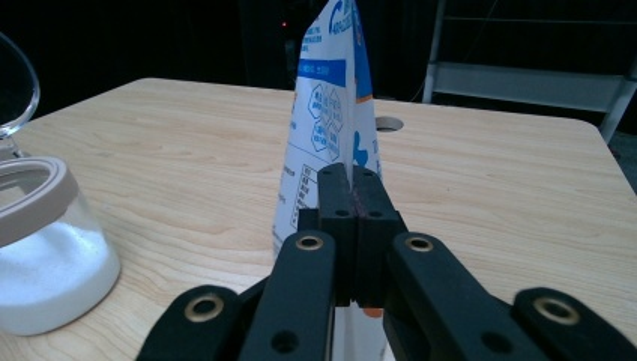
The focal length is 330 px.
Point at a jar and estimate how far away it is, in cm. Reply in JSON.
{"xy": [59, 256], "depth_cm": 20.0}
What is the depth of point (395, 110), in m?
0.475
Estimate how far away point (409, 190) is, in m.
0.317
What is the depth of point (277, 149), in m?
0.399
